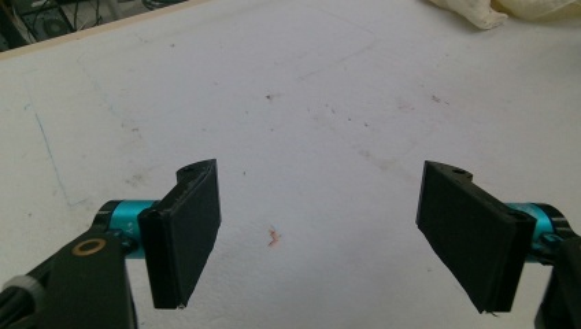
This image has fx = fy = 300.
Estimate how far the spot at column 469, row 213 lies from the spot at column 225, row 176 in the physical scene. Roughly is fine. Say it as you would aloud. sixteen centimetres
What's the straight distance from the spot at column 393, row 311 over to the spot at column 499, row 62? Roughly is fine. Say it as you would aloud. twenty-eight centimetres
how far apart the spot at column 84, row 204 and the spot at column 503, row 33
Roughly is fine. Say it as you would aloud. forty-five centimetres
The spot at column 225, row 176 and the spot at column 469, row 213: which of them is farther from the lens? the spot at column 225, row 176
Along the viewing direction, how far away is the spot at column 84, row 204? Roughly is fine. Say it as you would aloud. nineteen centimetres
